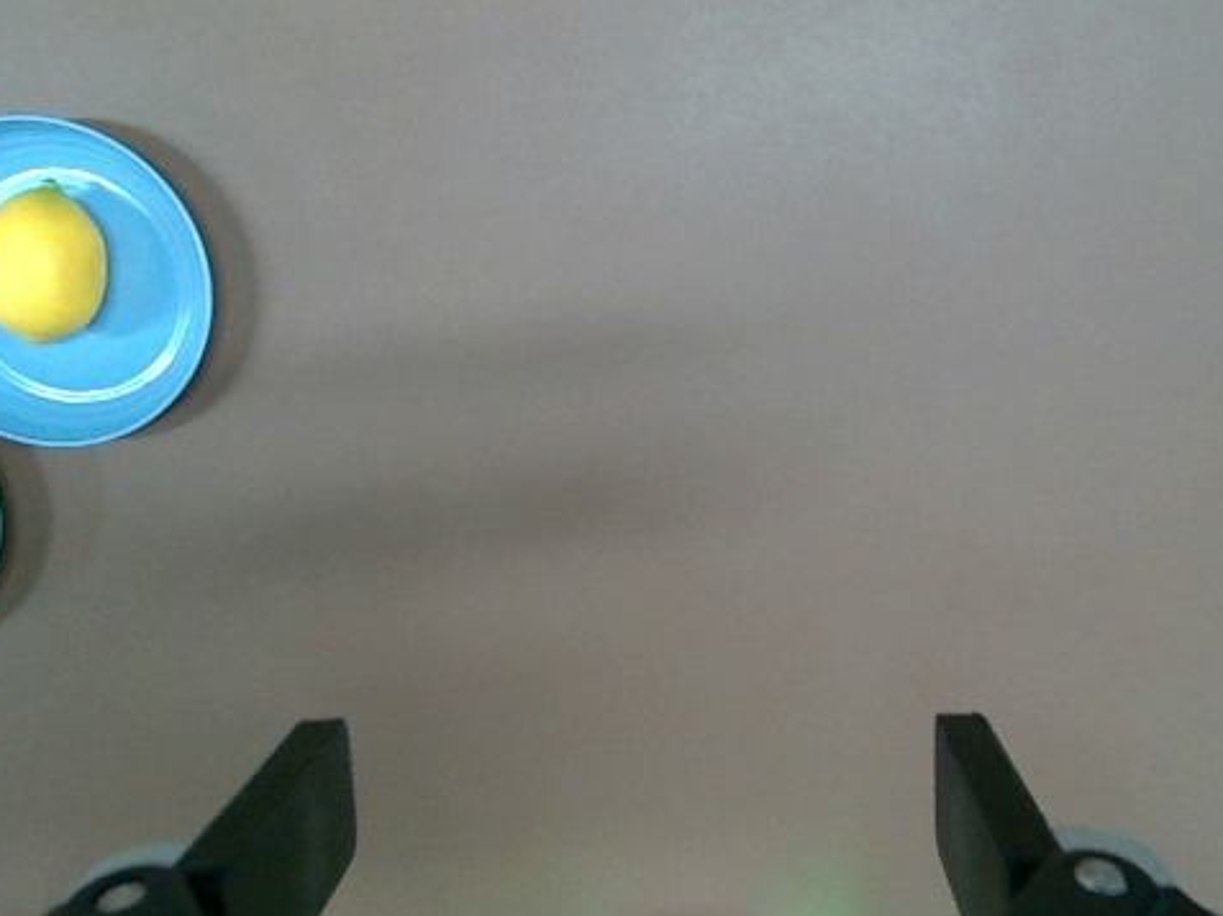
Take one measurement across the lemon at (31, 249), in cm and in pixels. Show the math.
True size ~ 7.8 cm
Edges: (8, 203), (72, 331)
Size in the image = sqrt((72 - 8)**2 + (331 - 203)**2) = 143 px
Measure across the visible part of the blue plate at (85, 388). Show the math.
True size ~ 19.6 cm
Edges: (48, 119), (48, 445)
Size in the image = 445 - 119 = 326 px
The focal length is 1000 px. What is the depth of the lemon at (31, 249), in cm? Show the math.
Depth = focal length * true size / size in the image = 1000 * 7.8 / 143 = 54.5 cm
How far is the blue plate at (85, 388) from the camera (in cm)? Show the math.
Depth = focal length * true size / size in the image = 1000 * 19.6 / 326 = 60.1 cm
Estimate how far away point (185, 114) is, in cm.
59.0
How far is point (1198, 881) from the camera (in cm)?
68.9
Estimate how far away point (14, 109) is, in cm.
58.9
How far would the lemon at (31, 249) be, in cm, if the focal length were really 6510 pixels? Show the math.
Depth = focal length * true size / size in the image = 6510 * 7.8 / 143 = 355.1 cm
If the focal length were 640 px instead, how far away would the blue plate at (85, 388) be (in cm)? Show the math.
Depth = focal length * true size / size in the image = 640 * 19.6 / 326 = 38.5 cm
